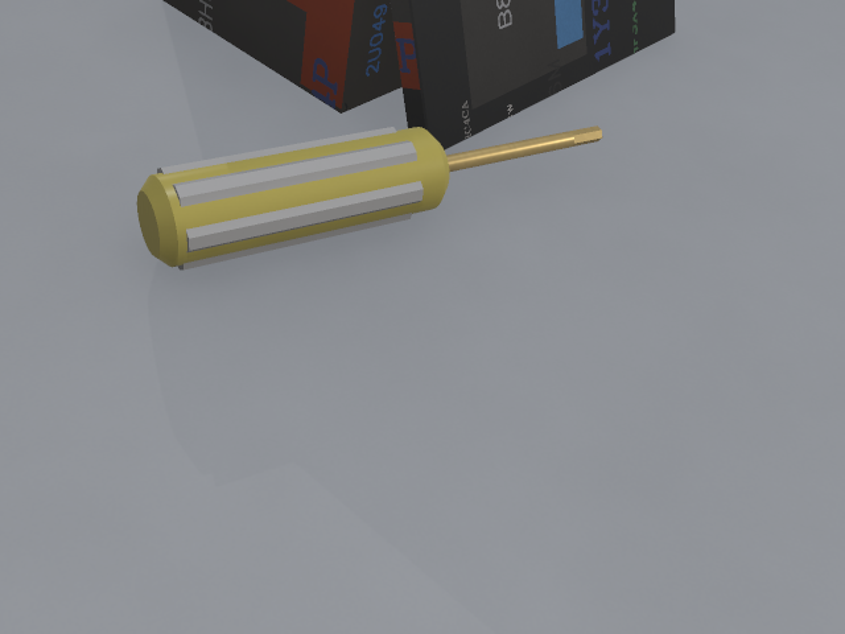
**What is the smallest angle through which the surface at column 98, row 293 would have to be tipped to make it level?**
0°

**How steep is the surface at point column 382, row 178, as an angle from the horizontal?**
53°

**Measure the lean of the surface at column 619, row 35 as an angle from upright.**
21°

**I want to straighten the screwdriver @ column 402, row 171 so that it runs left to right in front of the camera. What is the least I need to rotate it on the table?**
30°

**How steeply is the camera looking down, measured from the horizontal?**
41°

